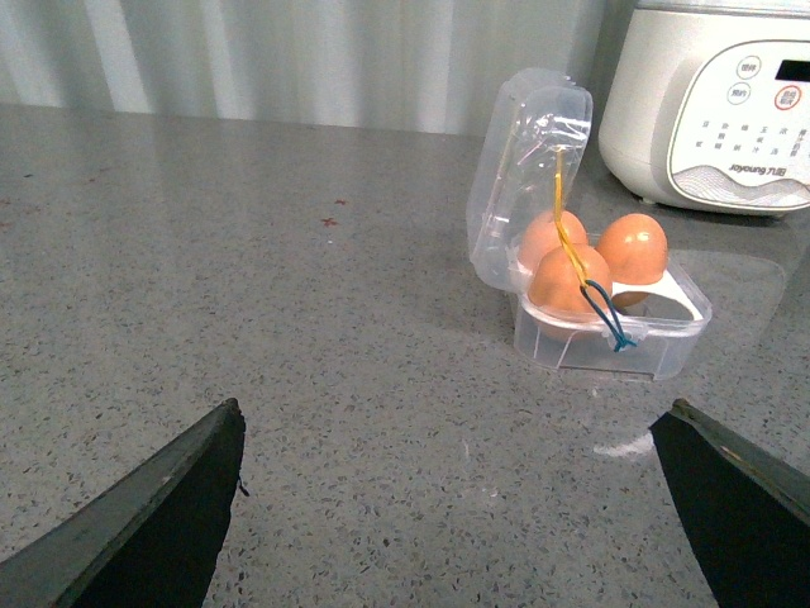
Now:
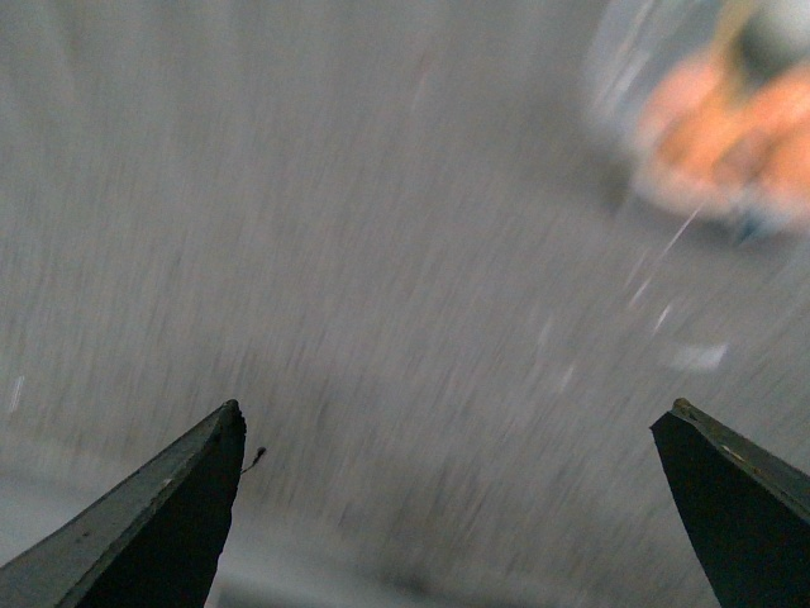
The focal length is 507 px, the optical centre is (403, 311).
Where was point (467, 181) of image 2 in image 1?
[373, 325]
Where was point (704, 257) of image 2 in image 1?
[588, 373]
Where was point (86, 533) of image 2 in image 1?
on the gripper
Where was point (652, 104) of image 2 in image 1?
[520, 248]
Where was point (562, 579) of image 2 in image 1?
out of view
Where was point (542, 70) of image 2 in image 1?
[435, 216]
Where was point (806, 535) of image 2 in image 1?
on the gripper
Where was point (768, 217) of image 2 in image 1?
[628, 335]
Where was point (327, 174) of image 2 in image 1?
[240, 330]
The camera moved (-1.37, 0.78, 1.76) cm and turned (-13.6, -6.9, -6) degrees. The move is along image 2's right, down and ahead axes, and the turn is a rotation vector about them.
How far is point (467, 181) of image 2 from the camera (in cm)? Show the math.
Match in image 1: (373, 325)
Lens distortion: small
Without the rotation = (373, 325) rotated by (13.6, 6.9, 6) degrees = (439, 203)
Disparity in x = 439 − 467 = -28 px
Pixels from centre = 439 − 403 = 36 px
Depth = (focal length × move right − pixels from centre × move ahead) / disparity = (507 × (-1.37) − 36 × 1.76) / (-28) = (-694.59 − 63.36) / (-28) = -757.95 / (-28) = 27.1 cm
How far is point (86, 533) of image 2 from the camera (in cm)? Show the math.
Match in image 1: it moves with the camera, so can't triangulate
Depth by eye ≈ 6.5 cm
